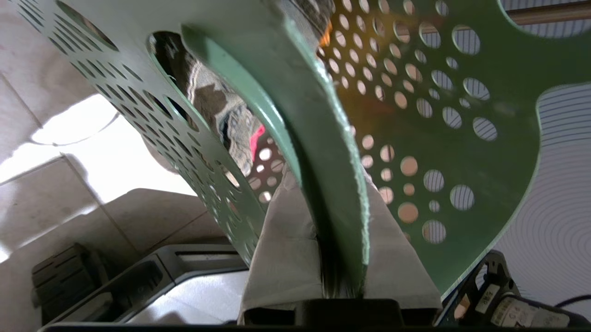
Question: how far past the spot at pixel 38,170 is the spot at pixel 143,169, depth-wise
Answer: Approximately 10.1 cm

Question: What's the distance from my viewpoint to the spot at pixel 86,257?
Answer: Approximately 41.5 cm

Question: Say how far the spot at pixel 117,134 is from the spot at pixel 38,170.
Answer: Approximately 11.8 cm

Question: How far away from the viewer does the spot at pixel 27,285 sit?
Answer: Approximately 44.5 cm

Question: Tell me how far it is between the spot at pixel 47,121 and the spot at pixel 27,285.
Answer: Approximately 24.7 cm

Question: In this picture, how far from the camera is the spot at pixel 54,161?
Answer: Approximately 44.5 cm

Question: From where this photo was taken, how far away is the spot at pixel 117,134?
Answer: Approximately 49.7 cm

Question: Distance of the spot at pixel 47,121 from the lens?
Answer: Approximately 43.2 cm

